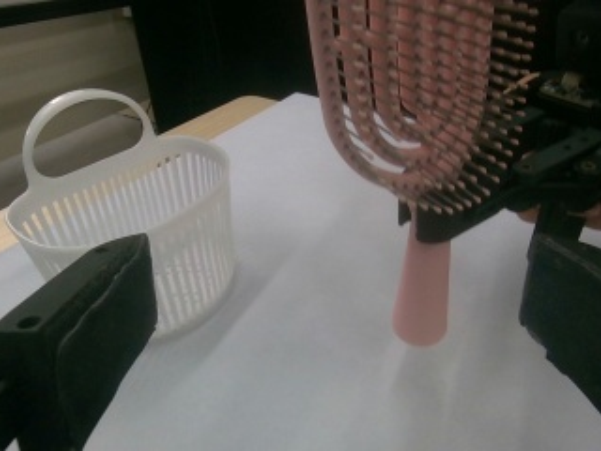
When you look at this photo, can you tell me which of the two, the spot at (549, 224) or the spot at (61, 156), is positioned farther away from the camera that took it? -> Of the spot at (549, 224) and the spot at (61, 156), the one sitting further away is the spot at (61, 156).
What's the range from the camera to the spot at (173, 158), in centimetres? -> The depth of the spot at (173, 158) is 31.3 centimeters.
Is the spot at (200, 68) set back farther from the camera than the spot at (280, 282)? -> Yes
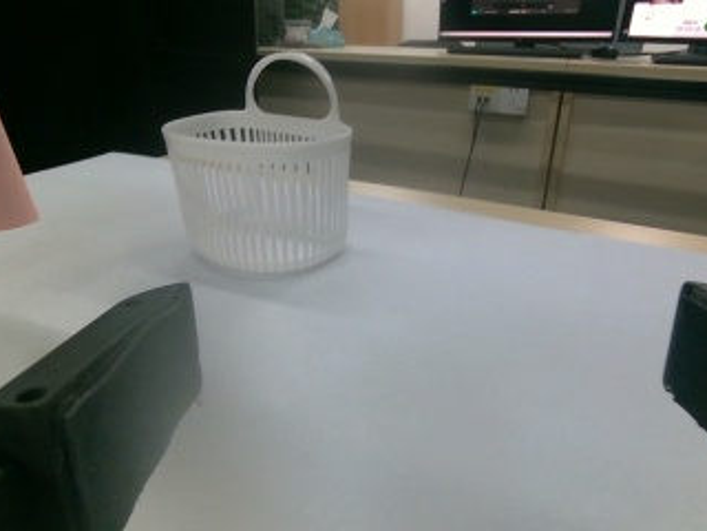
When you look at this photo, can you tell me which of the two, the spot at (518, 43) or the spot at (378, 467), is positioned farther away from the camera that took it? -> Of the spot at (518, 43) and the spot at (378, 467), the one sitting further away is the spot at (518, 43).
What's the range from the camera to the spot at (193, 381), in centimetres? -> The depth of the spot at (193, 381) is 8.7 centimeters.
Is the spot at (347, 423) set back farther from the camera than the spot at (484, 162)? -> No
